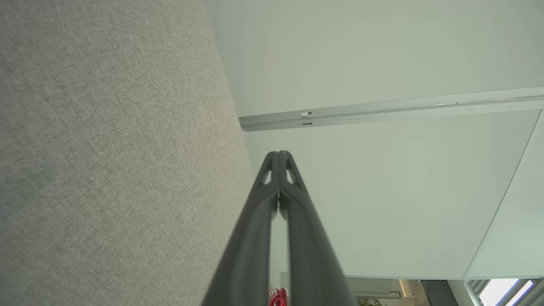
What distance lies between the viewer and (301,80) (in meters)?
0.625

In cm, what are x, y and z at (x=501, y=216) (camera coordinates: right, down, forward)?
(92.4, 27.5, 80.0)

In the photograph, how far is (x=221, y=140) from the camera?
0.313m

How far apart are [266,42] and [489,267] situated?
4.669 ft

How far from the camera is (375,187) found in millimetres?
802

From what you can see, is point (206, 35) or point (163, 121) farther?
point (206, 35)

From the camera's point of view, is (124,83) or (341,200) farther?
(341,200)

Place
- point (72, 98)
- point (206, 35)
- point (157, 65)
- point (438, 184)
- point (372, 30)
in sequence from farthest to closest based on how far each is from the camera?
point (438, 184), point (372, 30), point (206, 35), point (157, 65), point (72, 98)

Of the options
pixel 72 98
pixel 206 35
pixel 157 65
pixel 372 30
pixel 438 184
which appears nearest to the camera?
pixel 72 98

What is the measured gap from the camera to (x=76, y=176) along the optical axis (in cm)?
12.2

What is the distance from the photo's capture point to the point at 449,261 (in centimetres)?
96.0

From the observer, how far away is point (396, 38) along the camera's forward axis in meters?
0.533

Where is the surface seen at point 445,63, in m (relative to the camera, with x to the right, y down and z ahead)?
(0.481, -0.240, 0.569)

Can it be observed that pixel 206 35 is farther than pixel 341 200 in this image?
No

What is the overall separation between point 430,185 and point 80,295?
3.186 feet

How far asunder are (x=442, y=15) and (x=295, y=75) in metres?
0.406

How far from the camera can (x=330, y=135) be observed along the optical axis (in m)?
0.720

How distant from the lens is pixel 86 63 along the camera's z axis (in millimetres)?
130

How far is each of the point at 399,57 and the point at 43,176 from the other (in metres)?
0.700

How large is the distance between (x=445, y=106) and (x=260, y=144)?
1.995ft

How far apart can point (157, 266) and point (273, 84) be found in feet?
1.846

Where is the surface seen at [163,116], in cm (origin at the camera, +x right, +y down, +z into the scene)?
(-10.5, -3.0, 19.7)

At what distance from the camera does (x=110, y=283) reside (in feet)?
0.452
